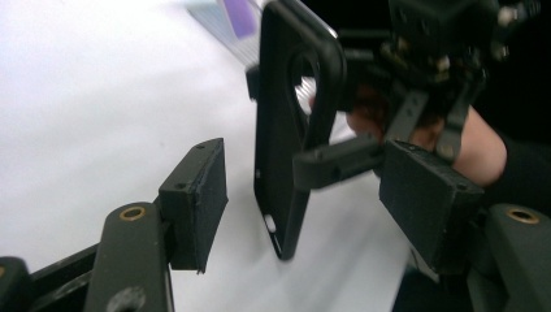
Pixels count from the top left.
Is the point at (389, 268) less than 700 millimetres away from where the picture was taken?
yes
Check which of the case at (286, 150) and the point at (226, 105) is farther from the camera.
the point at (226, 105)
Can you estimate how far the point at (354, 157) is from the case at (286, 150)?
62 millimetres
